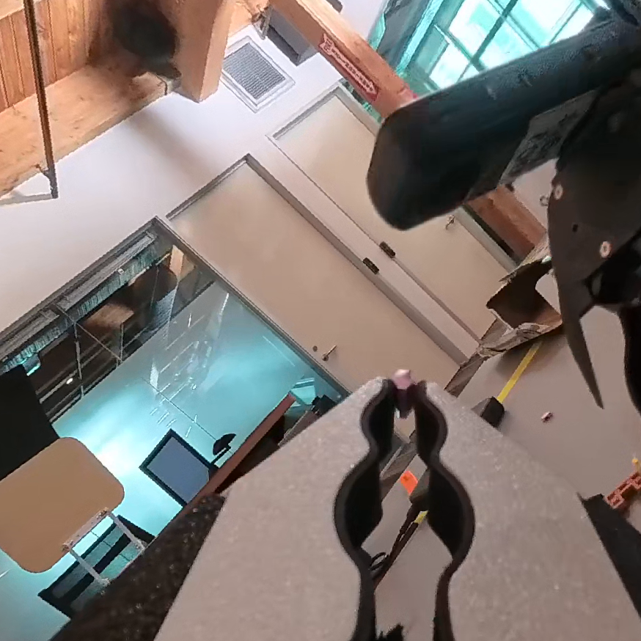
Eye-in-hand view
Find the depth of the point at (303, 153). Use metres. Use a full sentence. The camera is separated from the point at (303, 153) by 5.35 metres.
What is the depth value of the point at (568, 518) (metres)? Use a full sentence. The point at (568, 518) is at a depth of 0.08 metres.
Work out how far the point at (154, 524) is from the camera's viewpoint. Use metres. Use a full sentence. From where the picture was taken, the point at (154, 524) is about 3.70 metres away.
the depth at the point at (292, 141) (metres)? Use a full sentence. The point at (292, 141) sits 5.36 metres from the camera.
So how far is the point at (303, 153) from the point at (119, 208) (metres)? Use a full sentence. Between the point at (303, 153) and the point at (119, 208), the distance is 1.60 metres.
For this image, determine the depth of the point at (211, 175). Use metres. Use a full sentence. The distance between the lens and the point at (211, 175) is 4.92 metres.
